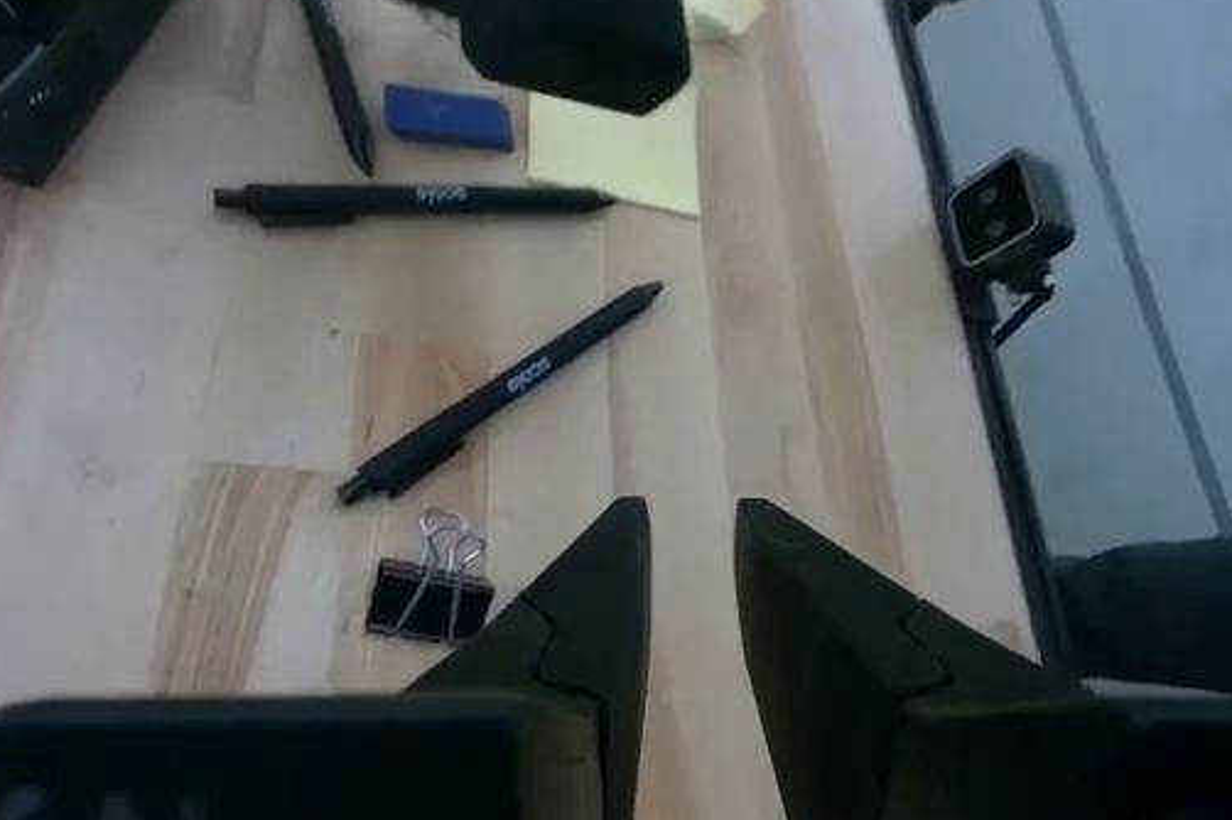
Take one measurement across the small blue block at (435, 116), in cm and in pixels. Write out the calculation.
Actual size ≈ 4.8 cm
Endpoints: (383, 110), (512, 126)
Apparent size = √((512 - 383)² + (126 - 110)²) = 130 px
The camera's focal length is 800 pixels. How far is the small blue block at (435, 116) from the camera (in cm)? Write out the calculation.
Depth = focal length × actual size / apparent size = 800 × 4.8 / 130 = 29.5 cm
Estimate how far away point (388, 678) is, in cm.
22.4
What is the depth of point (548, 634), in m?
0.07
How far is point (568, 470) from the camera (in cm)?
27.1
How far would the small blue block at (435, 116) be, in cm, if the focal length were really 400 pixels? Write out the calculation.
Depth = focal length × actual size / apparent size = 400 × 4.8 / 130 = 14.8 cm
